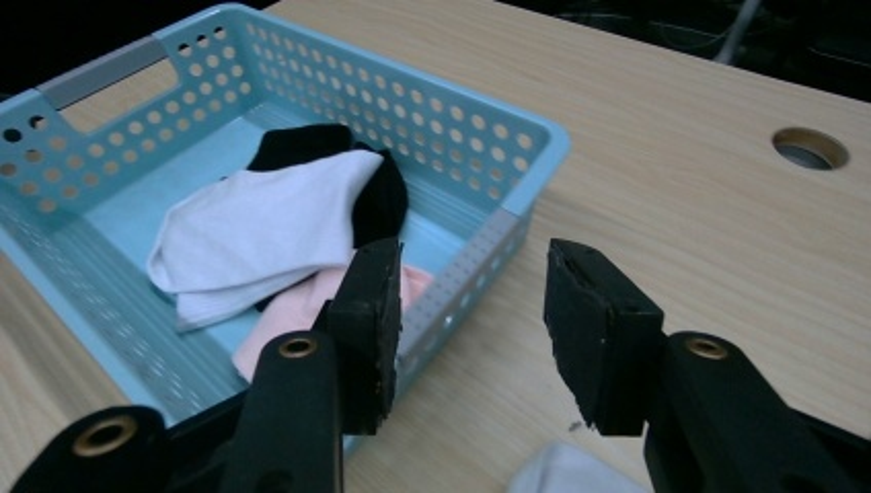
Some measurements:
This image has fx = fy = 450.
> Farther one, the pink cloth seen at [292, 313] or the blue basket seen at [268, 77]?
blue basket
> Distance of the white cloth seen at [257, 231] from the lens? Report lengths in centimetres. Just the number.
25.4
